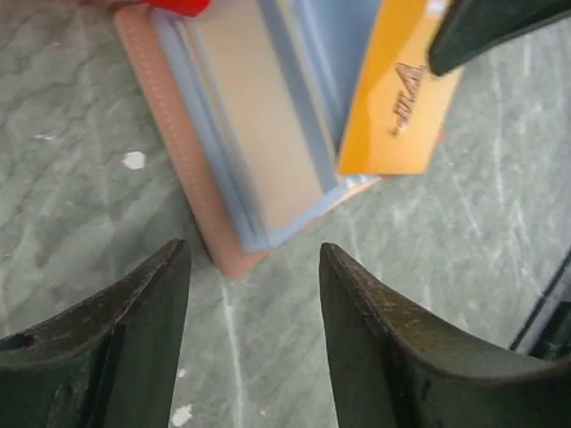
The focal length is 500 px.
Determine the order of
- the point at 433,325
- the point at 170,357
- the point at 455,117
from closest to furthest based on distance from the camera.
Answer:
1. the point at 433,325
2. the point at 170,357
3. the point at 455,117

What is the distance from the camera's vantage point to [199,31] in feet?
0.555

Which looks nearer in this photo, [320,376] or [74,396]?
[74,396]

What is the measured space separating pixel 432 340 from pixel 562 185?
0.365 m

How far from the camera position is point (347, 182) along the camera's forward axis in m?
0.225

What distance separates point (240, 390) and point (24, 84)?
0.137 meters

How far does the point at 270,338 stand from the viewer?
8.30 inches

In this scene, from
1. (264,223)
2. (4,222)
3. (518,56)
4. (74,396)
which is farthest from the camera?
(518,56)

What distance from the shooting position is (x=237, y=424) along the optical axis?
0.200 m

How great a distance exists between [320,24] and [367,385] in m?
0.166

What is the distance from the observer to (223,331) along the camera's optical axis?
19.6cm

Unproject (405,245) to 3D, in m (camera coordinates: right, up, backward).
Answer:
(0.063, -0.016, -0.268)

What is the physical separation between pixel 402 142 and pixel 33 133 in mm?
154

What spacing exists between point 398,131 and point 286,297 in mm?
89

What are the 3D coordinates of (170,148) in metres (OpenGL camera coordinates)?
(-0.041, 0.023, -0.175)

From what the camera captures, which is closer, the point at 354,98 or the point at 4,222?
the point at 4,222

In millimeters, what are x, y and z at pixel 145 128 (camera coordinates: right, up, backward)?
(-50, 31, -176)

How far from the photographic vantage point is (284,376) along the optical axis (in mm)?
215

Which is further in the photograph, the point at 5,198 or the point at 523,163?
the point at 523,163

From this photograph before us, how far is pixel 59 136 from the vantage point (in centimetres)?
15.7

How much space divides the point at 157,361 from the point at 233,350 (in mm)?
97

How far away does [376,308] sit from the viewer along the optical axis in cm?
9.7

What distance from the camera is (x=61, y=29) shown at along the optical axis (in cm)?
15.7
